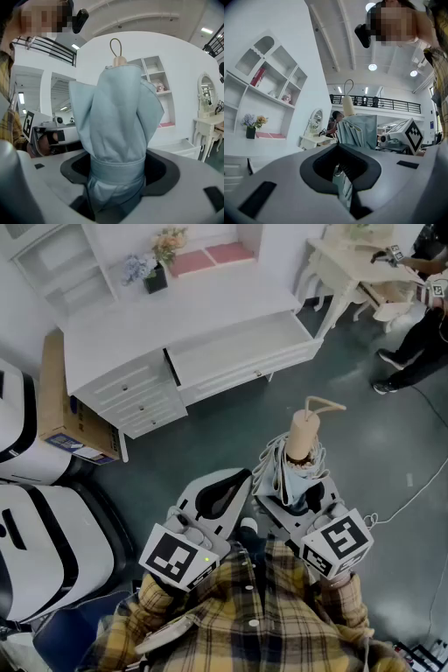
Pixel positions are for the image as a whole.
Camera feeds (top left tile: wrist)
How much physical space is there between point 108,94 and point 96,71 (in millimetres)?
1693

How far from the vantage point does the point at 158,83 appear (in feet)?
2.800

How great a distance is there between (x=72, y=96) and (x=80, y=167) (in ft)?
0.277

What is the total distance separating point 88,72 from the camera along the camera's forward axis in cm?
154.8

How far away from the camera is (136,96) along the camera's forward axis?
0.212 feet

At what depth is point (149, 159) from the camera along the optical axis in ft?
0.214

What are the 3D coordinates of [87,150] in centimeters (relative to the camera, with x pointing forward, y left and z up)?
(7.3, 3.1, -4.7)

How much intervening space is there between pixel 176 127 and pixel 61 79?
287.0cm

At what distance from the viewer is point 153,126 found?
0.239 ft

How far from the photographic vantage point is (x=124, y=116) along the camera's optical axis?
65mm

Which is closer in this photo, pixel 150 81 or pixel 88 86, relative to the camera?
pixel 88 86

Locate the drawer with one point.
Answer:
(185, 148)

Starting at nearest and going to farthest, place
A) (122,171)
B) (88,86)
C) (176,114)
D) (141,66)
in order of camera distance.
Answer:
1. (122,171)
2. (88,86)
3. (176,114)
4. (141,66)

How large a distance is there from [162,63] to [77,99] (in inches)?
46.97

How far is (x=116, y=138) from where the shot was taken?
2.62 inches

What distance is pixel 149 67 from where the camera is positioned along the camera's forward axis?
96.2 cm

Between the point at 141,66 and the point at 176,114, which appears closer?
the point at 176,114

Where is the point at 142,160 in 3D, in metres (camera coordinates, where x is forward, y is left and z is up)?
(0.066, -0.037, -0.062)
